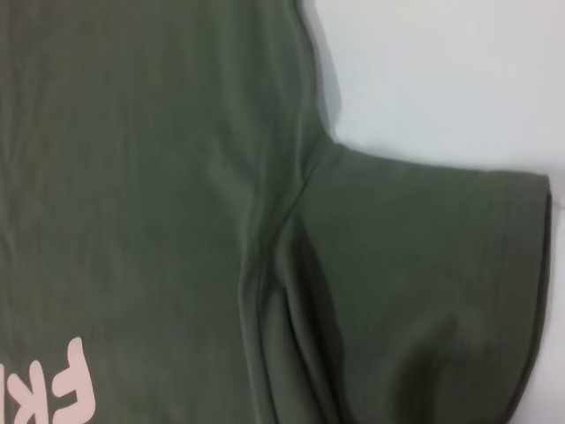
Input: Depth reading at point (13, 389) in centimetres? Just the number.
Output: 32.5
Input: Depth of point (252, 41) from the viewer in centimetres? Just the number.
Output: 28.7
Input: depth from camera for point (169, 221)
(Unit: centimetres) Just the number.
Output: 28.9
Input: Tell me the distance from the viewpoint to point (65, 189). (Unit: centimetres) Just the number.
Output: 34.2
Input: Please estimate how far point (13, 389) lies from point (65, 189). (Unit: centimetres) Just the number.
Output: 12.5
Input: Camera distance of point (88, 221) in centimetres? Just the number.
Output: 32.4
